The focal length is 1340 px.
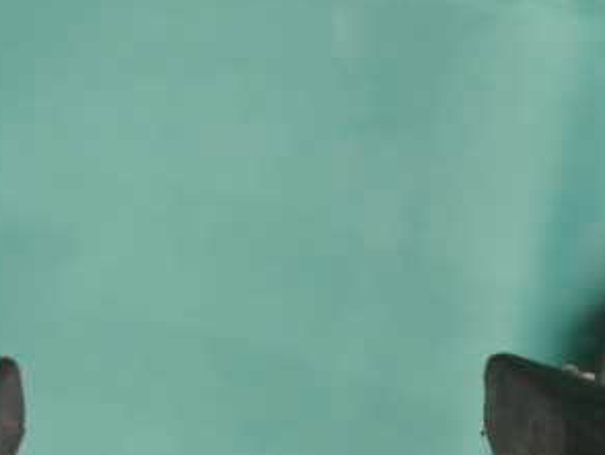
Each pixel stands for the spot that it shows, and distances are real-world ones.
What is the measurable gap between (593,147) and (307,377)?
0.365 feet

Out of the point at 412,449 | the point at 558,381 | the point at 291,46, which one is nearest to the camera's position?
the point at 558,381

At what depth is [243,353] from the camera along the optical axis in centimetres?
41.6

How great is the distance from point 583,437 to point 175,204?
0.280 meters

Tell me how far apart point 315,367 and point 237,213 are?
56mm

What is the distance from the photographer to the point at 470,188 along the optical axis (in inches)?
15.70

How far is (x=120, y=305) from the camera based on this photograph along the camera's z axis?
411 mm

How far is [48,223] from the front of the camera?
0.402 meters

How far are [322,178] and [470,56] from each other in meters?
0.055

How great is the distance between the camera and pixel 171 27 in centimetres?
38.4

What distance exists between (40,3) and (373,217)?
0.114m

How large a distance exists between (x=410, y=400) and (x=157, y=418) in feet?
0.265

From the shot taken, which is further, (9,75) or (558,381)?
(9,75)

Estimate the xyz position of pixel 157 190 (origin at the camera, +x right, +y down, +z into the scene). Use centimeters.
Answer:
(-4.3, -1.1, 39.9)

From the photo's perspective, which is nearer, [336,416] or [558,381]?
[558,381]

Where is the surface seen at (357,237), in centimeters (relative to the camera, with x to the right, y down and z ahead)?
(1.6, 0.3, 40.4)

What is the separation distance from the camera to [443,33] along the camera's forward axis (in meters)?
0.385

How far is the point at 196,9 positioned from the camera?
38.2cm

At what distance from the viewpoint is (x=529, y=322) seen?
0.412 m

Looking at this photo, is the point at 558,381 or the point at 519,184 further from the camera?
the point at 519,184

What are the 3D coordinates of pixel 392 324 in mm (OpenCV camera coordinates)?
(28, 30, 413)

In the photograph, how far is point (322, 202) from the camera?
40.1 cm

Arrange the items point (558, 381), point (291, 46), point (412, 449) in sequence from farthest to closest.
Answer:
point (412, 449)
point (291, 46)
point (558, 381)
